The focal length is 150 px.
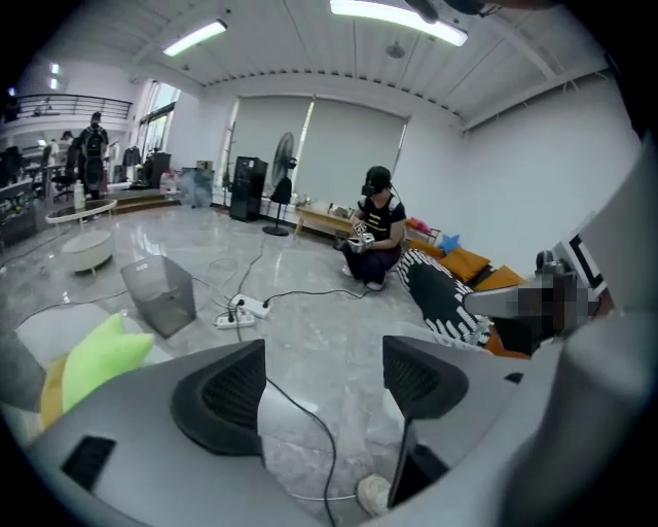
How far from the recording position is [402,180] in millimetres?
2262

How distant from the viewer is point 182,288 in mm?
509

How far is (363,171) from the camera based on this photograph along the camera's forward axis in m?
2.406

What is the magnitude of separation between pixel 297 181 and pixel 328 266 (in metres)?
1.911

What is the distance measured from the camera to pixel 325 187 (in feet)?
8.580

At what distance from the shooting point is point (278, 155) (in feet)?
5.937

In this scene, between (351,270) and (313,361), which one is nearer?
(313,361)

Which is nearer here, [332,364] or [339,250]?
[332,364]

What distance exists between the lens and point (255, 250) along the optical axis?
4.985ft

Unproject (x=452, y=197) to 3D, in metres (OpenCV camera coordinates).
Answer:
(2.160, -1.132, 2.022)

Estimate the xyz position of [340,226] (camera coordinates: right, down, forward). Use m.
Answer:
(0.245, -0.535, 2.138)

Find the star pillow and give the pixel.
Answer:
(98, 354)

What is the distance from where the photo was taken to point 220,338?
23.33 inches

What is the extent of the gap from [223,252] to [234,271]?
0.358m

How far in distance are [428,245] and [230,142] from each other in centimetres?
355.9

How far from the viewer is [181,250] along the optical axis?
3.607ft

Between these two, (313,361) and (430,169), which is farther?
(430,169)

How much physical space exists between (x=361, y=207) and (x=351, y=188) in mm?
1455
